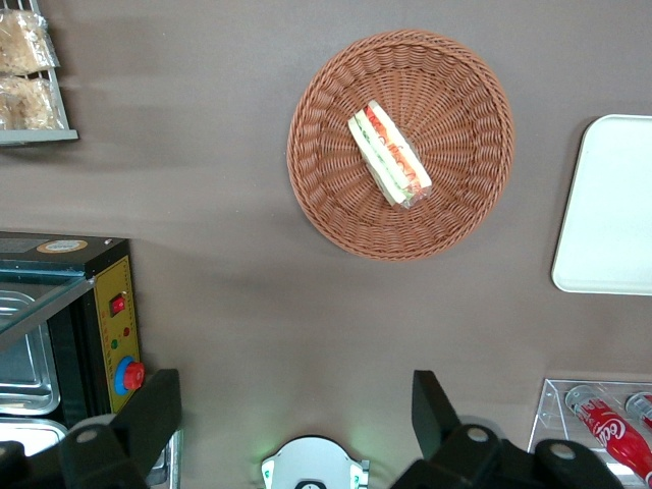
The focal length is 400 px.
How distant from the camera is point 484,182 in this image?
540 mm

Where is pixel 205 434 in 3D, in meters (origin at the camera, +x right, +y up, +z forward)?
(-0.228, -0.342, 0.727)

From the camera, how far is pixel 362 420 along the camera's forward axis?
28.07 inches

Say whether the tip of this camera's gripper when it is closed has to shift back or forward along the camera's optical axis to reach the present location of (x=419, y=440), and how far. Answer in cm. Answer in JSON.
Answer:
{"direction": "back", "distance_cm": 2.8}

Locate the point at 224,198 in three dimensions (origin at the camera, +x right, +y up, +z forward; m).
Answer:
(-0.156, 0.077, 0.591)

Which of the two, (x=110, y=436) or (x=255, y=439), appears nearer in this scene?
(x=110, y=436)

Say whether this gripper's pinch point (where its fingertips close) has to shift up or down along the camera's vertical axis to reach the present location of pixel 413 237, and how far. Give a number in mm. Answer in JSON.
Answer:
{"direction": "up", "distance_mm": 70}

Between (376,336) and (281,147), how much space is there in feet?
1.11

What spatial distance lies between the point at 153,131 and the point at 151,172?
0.193ft

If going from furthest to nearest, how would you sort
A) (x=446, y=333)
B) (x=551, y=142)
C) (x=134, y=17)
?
(x=446, y=333) → (x=551, y=142) → (x=134, y=17)

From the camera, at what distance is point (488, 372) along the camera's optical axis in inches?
26.68

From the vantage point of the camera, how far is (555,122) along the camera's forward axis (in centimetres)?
55.0

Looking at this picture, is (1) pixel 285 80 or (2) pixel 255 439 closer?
(1) pixel 285 80

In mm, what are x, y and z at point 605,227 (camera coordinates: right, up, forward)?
(419, 33, 594)

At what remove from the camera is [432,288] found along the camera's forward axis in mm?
631

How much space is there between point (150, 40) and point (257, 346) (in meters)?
0.48

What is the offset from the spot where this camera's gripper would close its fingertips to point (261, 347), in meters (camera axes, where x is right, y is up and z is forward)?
(-0.102, -0.114, 0.506)

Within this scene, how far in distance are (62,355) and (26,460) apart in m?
0.51

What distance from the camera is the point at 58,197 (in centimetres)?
59.2

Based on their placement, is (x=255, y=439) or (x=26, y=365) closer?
(x=26, y=365)

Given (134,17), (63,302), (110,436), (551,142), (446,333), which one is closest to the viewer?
(110,436)

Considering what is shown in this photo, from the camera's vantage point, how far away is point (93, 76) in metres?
0.54

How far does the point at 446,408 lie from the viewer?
11.9 cm

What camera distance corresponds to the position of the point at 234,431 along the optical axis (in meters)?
0.72

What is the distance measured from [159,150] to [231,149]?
10.6 cm

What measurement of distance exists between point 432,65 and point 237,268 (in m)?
0.40

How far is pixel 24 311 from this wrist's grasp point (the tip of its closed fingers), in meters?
0.40
